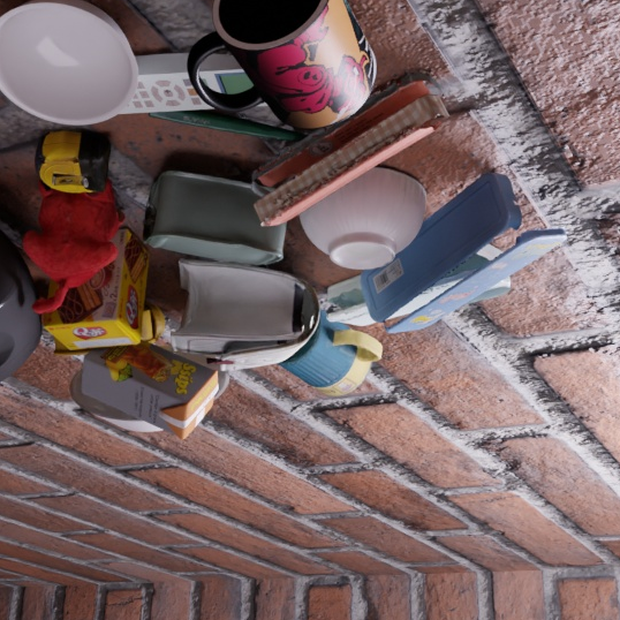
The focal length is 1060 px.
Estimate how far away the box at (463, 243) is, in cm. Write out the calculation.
Edge pixels: (374, 320), (517, 205)
Actual span ≈ 17.1 cm
Span in pixels = sqrt((517 - 374)^2 + (320 - 205)^2) = 184 px
Distance from the camera = focal length * actual span / span in pixels = 1060 * 17.1 / 184 = 98.5 cm
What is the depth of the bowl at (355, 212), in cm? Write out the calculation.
Edge pixels: (321, 251), (424, 187)
Actual span ≈ 11.0 cm
Span in pixels = sqrt((424 - 321)^2 + (251 - 187)^2) = 121 px
Distance from the camera = focal length * actual span / span in pixels = 1060 * 11.0 / 121 = 96.4 cm
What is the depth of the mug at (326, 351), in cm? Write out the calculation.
Edge pixels: (365, 333), (319, 392)
Actual span ≈ 8.5 cm
Span in pixels = sqrt((365 - 319)^2 + (392 - 333)^2) = 75 px
Distance from the camera = focal length * actual span / span in pixels = 1060 * 8.5 / 75 = 120.1 cm
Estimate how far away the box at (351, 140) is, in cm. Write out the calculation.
Edge pixels: (254, 206), (440, 92)
Actual span ≈ 17.5 cm
Span in pixels = sqrt((440 - 254)^2 + (206 - 92)^2) = 218 px
Distance from the camera = focal length * actual span / span in pixels = 1060 * 17.5 / 218 = 85.1 cm
